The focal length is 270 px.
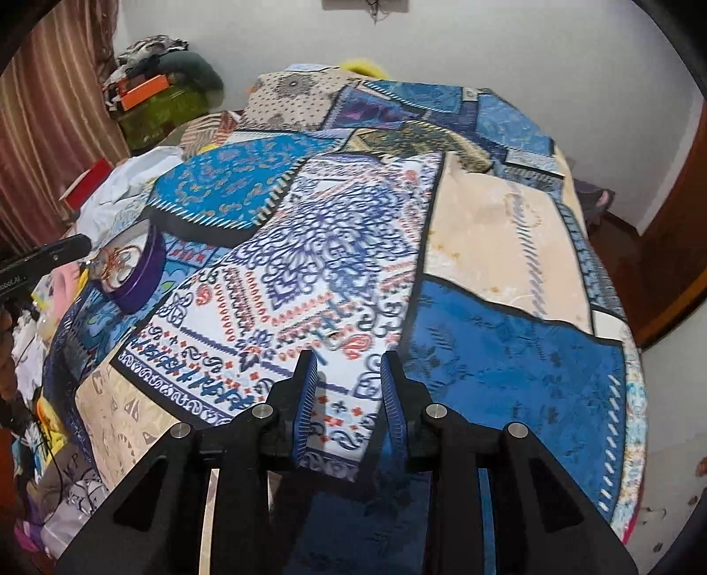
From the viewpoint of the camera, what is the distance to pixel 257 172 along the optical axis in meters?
0.305

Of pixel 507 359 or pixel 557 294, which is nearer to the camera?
pixel 507 359

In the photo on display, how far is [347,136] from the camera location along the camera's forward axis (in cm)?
40.2

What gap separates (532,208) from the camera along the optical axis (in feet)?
0.825

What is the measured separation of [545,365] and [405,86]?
2.485 feet

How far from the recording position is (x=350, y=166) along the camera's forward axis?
0.293 m

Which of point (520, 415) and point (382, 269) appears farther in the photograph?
point (382, 269)

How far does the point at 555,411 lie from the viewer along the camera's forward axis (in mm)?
118

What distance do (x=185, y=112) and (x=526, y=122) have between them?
1712 millimetres

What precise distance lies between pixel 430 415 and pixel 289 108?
63.2 centimetres

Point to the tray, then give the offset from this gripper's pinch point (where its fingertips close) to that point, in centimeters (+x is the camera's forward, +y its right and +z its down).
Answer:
[145,270], offset (7.9, -18.9, -5.8)

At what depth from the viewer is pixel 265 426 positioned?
0.072 m

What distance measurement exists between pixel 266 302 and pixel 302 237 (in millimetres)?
52

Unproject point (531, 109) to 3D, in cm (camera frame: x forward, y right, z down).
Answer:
(91.2, 96.1, -93.7)

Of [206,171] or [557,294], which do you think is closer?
[557,294]

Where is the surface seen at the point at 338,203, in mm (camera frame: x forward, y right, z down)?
(204, -5, -69)

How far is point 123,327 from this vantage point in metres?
0.194

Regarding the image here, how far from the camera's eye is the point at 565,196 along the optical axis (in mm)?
367
